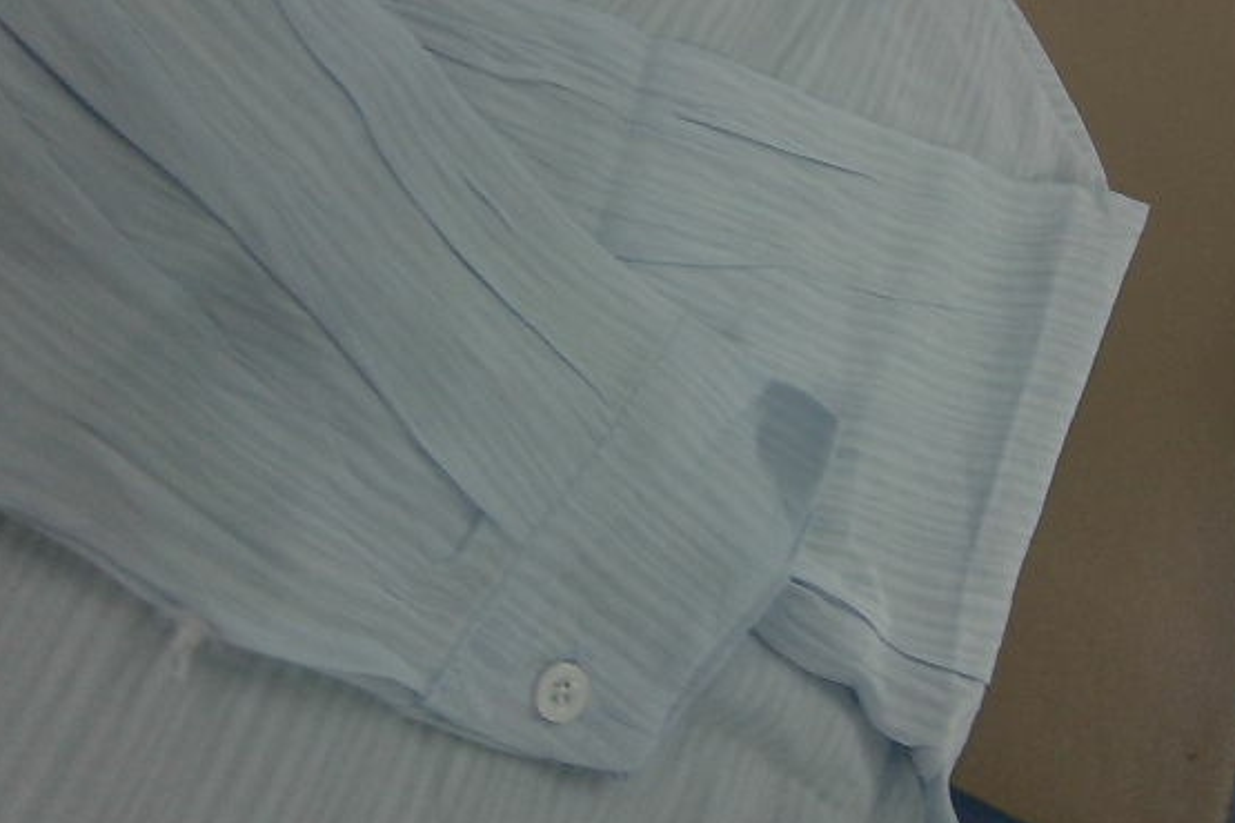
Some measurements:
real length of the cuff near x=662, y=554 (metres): 0.104
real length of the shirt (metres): 0.262
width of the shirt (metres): 0.156
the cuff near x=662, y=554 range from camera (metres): 0.231
